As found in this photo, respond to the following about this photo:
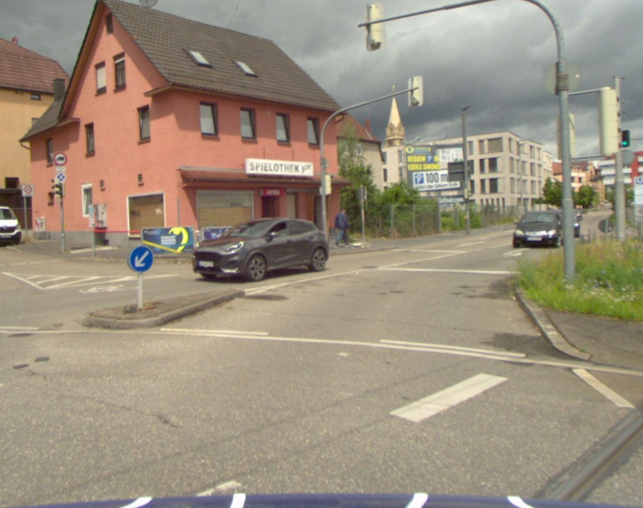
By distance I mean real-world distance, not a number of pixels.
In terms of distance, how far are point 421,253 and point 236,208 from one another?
29.6ft

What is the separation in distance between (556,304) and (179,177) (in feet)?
45.2

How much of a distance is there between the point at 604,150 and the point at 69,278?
1298 centimetres

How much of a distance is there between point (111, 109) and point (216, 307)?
53.7 feet

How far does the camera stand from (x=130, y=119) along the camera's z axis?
69.2 ft

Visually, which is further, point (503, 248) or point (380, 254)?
point (503, 248)

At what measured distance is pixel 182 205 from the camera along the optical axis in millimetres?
19668

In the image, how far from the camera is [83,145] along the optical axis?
2377 centimetres

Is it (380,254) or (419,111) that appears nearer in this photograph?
(419,111)

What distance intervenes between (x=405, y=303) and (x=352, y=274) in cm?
549

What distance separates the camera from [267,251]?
1343 centimetres

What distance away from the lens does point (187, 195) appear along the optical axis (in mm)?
19736

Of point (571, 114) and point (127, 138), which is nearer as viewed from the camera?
point (571, 114)

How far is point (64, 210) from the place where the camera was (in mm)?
25623

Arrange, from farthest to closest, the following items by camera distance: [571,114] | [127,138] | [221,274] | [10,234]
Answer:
[10,234], [127,138], [221,274], [571,114]

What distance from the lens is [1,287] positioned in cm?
1259

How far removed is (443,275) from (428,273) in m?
0.69

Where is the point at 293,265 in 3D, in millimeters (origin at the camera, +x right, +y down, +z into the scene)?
(-840, 287, 14078)

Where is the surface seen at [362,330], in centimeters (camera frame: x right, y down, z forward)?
(56, 116, 849)

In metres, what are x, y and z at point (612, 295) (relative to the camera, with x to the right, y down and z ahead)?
(4.74, 0.66, 9.89)

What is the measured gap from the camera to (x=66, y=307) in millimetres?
9759

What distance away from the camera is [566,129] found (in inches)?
394

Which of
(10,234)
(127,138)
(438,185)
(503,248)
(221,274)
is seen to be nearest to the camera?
(221,274)
